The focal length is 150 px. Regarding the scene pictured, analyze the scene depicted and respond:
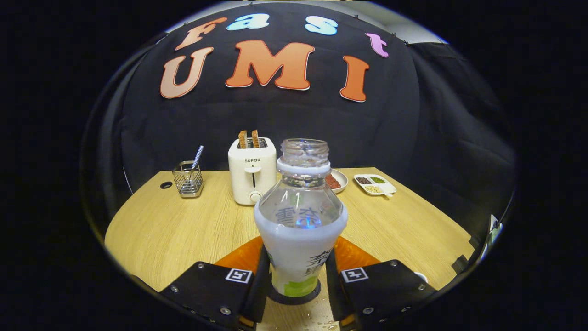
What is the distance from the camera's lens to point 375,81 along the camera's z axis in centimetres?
60.2

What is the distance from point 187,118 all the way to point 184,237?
0.54m

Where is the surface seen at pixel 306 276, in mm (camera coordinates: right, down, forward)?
(8, 109, 104)

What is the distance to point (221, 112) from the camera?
1.682ft

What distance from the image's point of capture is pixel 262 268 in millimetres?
83

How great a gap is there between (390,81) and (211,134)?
103.2 cm

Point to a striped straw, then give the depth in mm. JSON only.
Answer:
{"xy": [197, 157], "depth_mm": 406}

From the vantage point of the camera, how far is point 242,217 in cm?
33.8

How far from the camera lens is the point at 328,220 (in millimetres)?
82

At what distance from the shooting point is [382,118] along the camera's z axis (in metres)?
0.71

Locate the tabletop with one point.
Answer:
(156, 229)

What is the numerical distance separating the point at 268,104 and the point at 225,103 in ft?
0.58

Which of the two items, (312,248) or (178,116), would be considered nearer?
(312,248)

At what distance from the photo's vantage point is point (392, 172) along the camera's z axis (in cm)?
90.1

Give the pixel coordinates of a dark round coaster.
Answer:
[295, 300]

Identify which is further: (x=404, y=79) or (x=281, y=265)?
(x=404, y=79)

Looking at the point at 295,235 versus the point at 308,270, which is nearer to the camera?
the point at 295,235

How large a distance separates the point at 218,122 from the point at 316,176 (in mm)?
603

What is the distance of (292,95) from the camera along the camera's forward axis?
0.55m

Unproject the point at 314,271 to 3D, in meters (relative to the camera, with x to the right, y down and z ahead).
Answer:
(0.015, 0.100, 0.103)
